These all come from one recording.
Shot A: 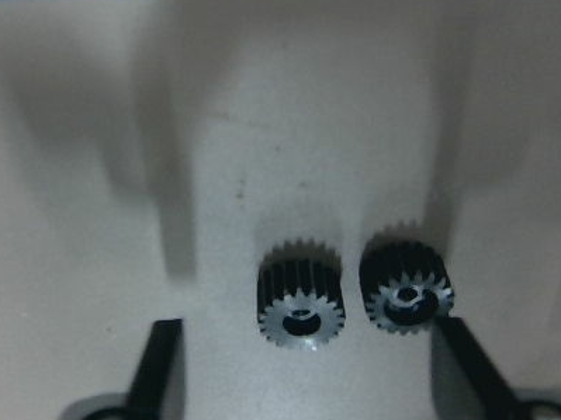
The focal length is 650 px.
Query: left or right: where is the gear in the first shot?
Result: right
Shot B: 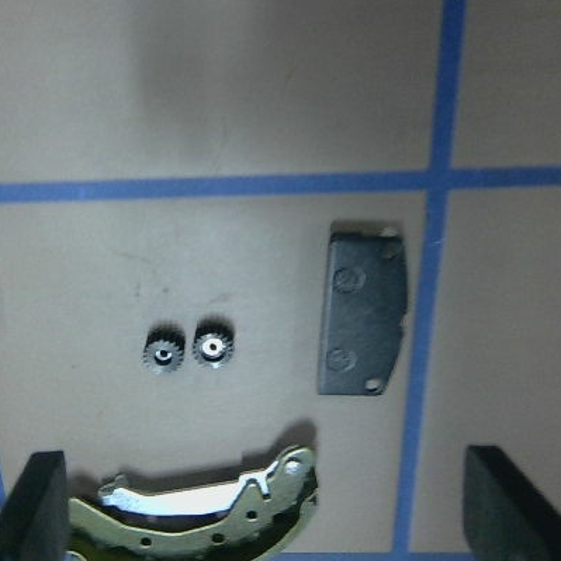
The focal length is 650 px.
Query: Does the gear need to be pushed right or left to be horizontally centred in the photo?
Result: right
